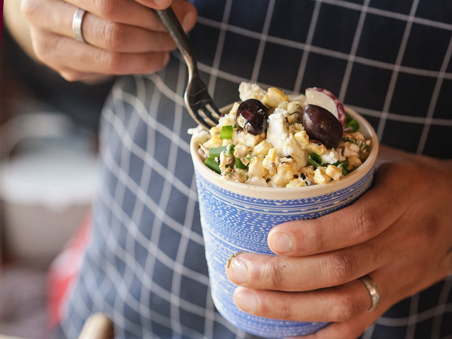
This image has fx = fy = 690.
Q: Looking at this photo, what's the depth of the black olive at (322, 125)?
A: about 0.331 metres
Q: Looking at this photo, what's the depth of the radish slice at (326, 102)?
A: about 0.354 metres
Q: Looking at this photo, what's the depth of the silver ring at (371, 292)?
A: about 0.366 metres
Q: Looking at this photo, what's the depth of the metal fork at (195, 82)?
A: about 0.385 metres
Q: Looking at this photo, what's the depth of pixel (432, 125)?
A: about 0.438 metres
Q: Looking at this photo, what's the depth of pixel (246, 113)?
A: about 0.338 metres
